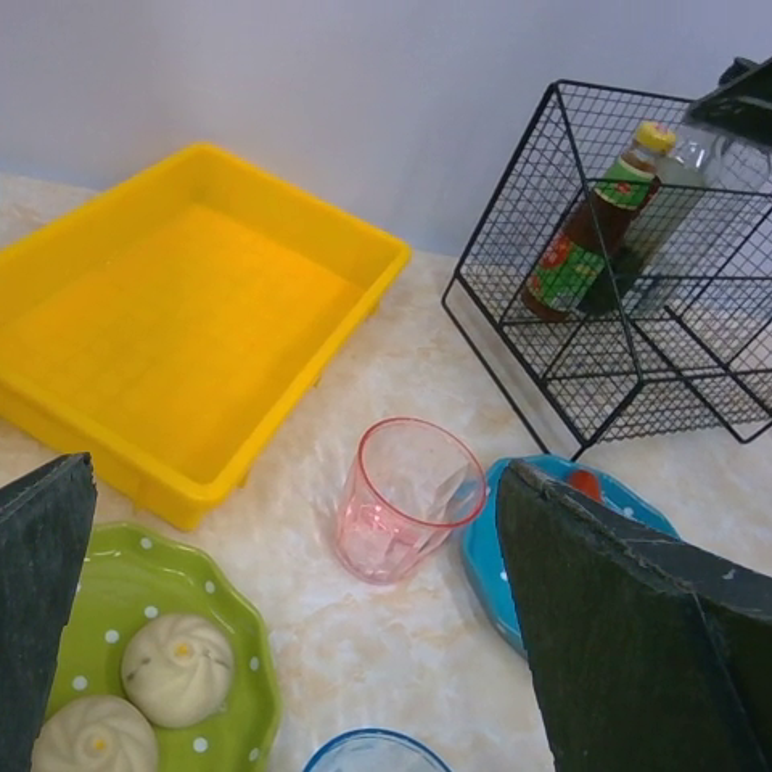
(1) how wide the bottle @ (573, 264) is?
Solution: about 4.8 cm
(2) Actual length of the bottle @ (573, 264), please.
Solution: about 19.3 cm
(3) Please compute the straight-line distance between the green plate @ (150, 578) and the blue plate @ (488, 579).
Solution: about 22.8 cm
